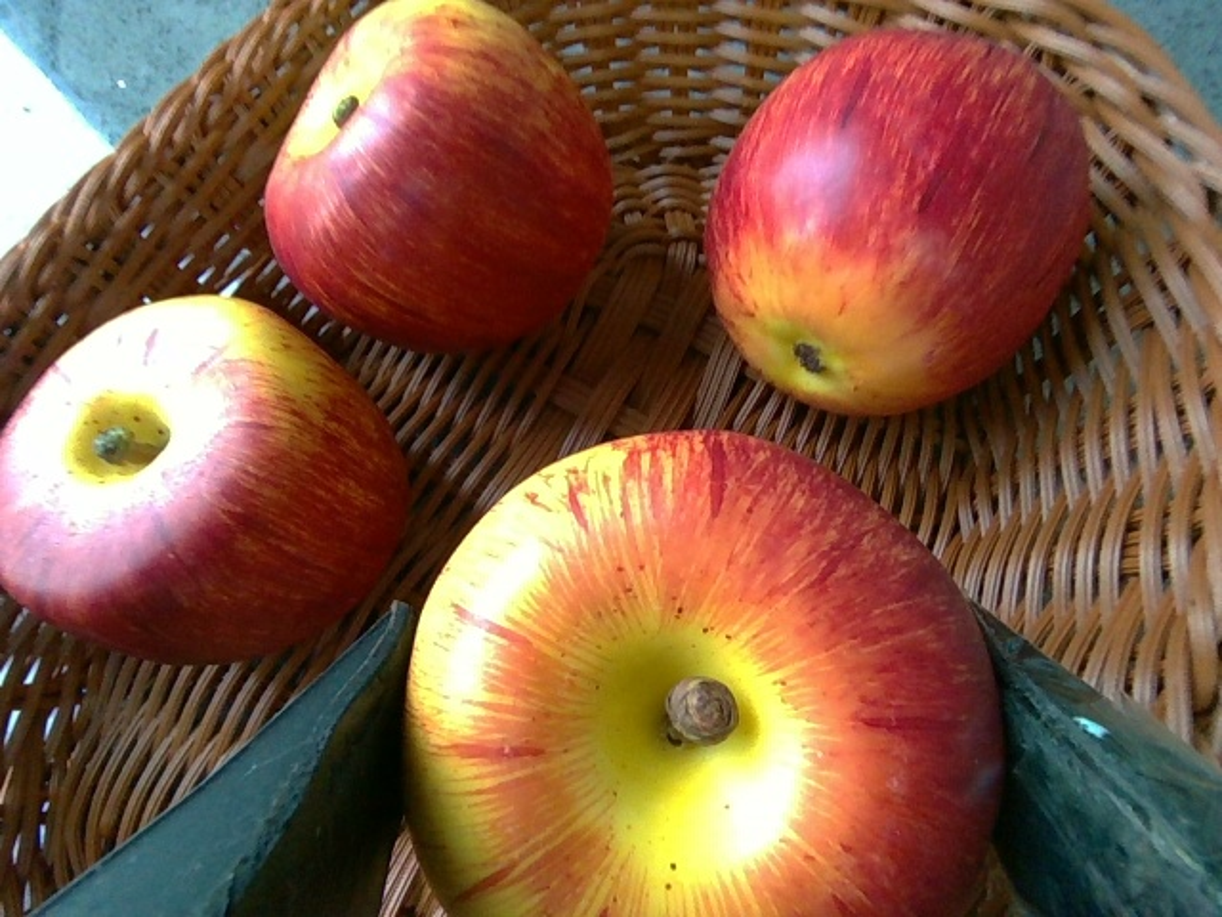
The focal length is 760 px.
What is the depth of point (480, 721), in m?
0.075
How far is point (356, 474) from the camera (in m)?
0.144
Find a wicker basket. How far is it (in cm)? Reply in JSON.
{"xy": [1062, 486], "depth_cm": 15.2}
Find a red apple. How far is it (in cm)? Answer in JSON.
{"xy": [902, 201], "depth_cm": 12.3}
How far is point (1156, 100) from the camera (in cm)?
14.7
